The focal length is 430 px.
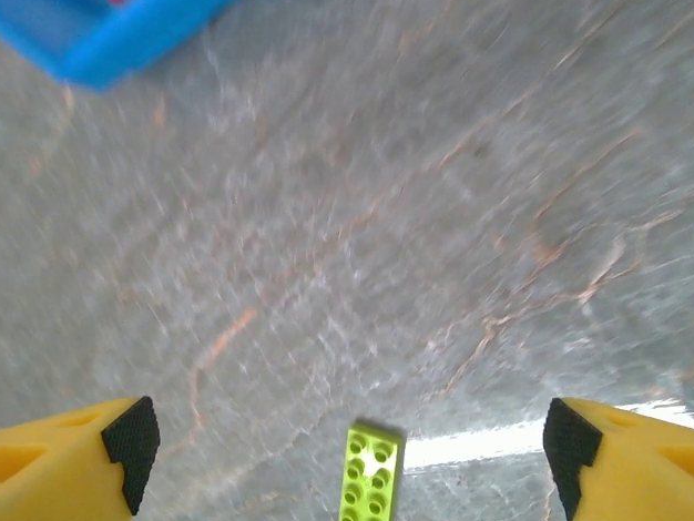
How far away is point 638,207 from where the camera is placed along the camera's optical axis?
198 mm

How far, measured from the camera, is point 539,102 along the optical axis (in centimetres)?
21.3

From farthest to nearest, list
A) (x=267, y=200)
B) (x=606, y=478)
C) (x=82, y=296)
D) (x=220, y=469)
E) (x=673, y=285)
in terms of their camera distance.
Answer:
(x=82, y=296) → (x=220, y=469) → (x=267, y=200) → (x=673, y=285) → (x=606, y=478)

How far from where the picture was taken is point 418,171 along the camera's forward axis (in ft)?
0.79

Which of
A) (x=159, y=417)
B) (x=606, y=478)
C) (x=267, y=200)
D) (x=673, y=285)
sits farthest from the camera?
(x=159, y=417)

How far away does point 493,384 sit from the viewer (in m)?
0.23

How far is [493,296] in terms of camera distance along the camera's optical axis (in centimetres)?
22.9

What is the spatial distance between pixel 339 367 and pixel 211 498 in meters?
0.16

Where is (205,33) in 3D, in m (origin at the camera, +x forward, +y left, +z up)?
(0.301, 0.100, 0.160)

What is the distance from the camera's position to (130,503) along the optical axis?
0.276 feet

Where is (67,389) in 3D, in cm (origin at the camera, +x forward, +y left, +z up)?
(39.6, 25.7, -11.8)

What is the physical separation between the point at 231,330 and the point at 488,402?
17.7 cm

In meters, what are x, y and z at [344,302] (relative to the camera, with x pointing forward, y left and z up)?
(0.267, 0.002, -0.025)

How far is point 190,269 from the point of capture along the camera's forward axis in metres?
0.32

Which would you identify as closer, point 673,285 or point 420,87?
point 673,285

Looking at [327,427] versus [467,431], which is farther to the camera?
[327,427]

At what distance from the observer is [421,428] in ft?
0.82

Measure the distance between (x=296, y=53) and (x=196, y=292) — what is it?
0.589ft

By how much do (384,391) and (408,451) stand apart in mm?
37

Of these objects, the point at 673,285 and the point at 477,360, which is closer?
the point at 673,285

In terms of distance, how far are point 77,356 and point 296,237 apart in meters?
0.26

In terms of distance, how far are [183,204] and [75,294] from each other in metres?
0.15

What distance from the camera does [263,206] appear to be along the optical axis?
28.9 centimetres
